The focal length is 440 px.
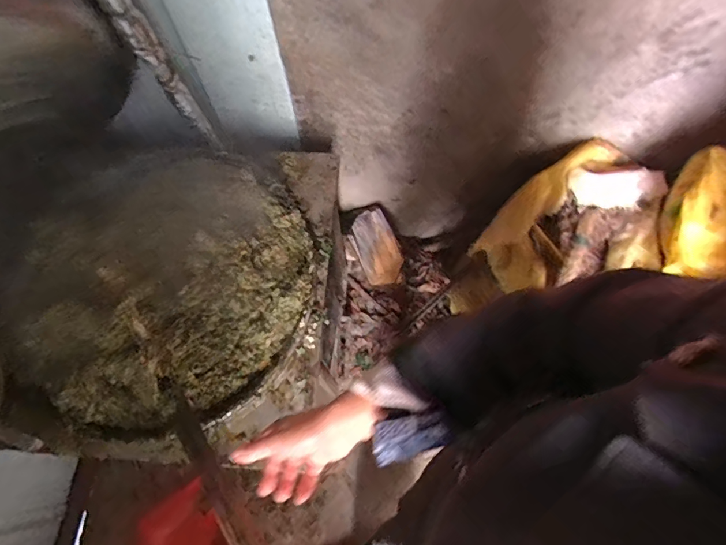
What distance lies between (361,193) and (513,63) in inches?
21.72

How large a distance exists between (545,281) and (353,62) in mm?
629

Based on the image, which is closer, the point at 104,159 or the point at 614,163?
the point at 104,159

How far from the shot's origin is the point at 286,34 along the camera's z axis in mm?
796

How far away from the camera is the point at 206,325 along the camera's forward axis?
0.746 m

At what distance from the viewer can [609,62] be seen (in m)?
0.793

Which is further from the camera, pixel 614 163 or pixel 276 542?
pixel 276 542

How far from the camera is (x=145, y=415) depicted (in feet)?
2.409

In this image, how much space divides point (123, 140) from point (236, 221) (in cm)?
33.4

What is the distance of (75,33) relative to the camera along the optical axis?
25.27 inches

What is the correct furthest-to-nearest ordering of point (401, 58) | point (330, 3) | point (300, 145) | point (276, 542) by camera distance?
point (276, 542) → point (300, 145) → point (401, 58) → point (330, 3)

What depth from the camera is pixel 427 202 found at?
128.3 cm

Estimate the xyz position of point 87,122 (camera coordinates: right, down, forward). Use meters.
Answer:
(-0.527, -0.286, 0.835)

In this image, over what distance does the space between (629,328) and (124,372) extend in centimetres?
75.0

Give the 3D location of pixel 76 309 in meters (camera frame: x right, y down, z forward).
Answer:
(-0.514, 0.067, 0.784)

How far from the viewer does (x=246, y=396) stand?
737 millimetres

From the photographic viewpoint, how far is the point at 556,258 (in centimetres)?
98.5

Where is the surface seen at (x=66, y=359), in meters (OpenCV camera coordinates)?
(-0.514, 0.152, 0.757)

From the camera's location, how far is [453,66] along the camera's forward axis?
2.755ft

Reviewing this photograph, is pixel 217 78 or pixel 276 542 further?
pixel 276 542

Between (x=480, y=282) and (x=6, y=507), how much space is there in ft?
4.293

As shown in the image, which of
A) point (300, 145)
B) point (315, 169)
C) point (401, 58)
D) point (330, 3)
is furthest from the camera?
point (300, 145)

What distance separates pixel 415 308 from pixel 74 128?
3.397ft
